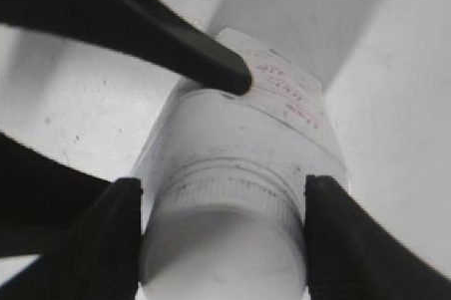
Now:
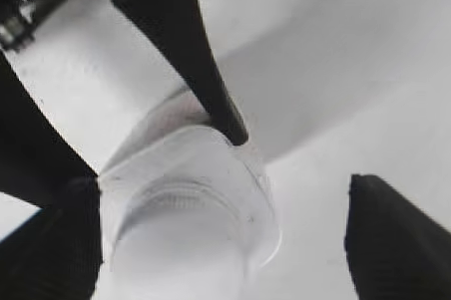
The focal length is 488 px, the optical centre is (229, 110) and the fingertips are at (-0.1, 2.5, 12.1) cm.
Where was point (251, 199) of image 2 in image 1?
[285, 146]
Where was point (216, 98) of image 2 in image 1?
[185, 58]
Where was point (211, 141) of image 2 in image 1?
[208, 104]
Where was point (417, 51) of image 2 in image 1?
out of view
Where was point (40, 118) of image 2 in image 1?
[45, 163]
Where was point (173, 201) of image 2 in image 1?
[186, 195]
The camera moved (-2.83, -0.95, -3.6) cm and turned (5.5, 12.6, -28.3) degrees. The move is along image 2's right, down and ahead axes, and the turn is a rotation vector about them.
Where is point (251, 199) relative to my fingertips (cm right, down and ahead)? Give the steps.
Match in image 1: (285, 146)
Lens distortion: small
With the camera's turn undone = (285, 146) rotated by (-5.5, -12.6, 28.3) degrees = (146, 188)
Shift in x = 146 - 251 = -105 px
Pixels from centre = 146 - 229 = -83 px
Depth = (focal length * move right - pixels from centre * move ahead) / shift = (488 * (-2.83) - (-83) * (-3.6)) / (-105) = (-1381.04 - 298.8) / (-105) = -1679.84 / (-105) = 16.0 cm
Right of the camera = (x - centre x) * depth / focal length = (251 - 229) * 16.0 / 488 = 0.7 cm
Down from the camera = (y - centre y) * depth / focal length = (199 - 110) * 16.0 / 488 = 2.9 cm
From the fingertips = (right, down, depth) - fingertips = (0.7, 2.9, 16.0) - (-0.1, 2.5, 12.1) = (0.8, 0.4, 3.9) cm
Between the fingers? no
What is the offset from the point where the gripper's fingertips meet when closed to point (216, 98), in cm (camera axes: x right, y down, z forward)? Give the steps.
Match in image 1: (185, 58)
Lens distortion: small
With the camera's turn undone = (185, 58) rotated by (-5.5, -12.6, 28.3) degrees = (98, 61)
Shift in x = 98 - 216 = -118 px
Pixels from centre = 98 - 229 = -131 px
Depth = (focal length * move right - pixels from centre * move ahead) / shift = (488 * (-2.83) - (-131) * (-3.6)) / (-118) = (-1381.04 - 471.6) / (-118) = -1852.64 / (-118) = 15.7 cm
Right of the camera = (x - centre x) * depth / focal length = (216 - 229) * 15.7 / 488 = -0.4 cm
Down from the camera = (y - centre y) * depth / focal length = (98 - 110) * 15.7 / 488 = -0.4 cm
From the fingertips = (right, down, depth) - fingertips = (-0.4, -0.4, 15.7) - (-0.1, 2.5, 12.1) = (-0.3, -2.9, 3.6) cm
Between the fingers? no
